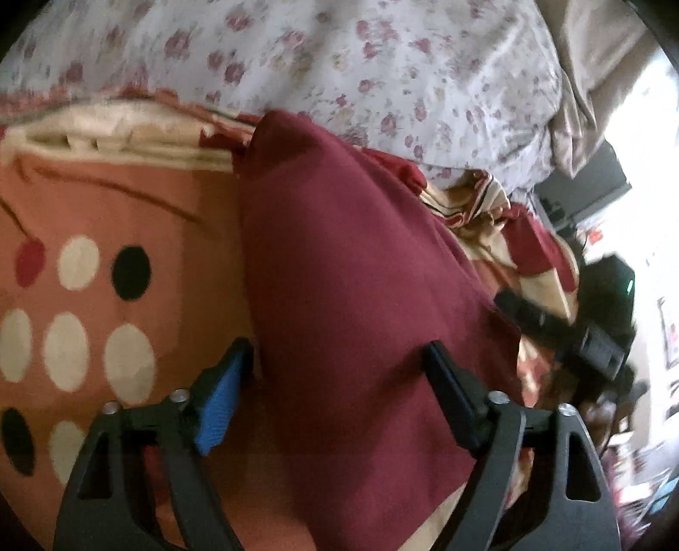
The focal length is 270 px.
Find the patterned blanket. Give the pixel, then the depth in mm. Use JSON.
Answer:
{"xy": [117, 212], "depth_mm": 123}

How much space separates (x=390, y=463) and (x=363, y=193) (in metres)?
0.140

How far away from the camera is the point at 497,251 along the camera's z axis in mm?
418

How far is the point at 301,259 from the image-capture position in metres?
0.122

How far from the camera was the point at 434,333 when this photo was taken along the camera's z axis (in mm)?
128

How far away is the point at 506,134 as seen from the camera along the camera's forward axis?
0.435 meters

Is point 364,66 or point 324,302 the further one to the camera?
point 364,66

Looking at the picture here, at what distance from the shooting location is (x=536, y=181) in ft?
2.033

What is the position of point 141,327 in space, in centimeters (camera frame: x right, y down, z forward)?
(-9.9, 2.6, 10.4)

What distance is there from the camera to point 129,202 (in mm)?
132

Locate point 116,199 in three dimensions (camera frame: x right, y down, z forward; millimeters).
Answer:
(-150, -51, 126)

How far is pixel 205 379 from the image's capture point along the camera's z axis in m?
0.082

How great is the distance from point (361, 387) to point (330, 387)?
0.012m

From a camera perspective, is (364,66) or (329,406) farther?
(364,66)

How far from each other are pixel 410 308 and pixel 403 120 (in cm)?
28.0

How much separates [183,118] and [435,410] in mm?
274

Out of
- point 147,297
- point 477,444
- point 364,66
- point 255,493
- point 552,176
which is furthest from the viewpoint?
point 552,176

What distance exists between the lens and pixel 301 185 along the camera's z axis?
14.0cm
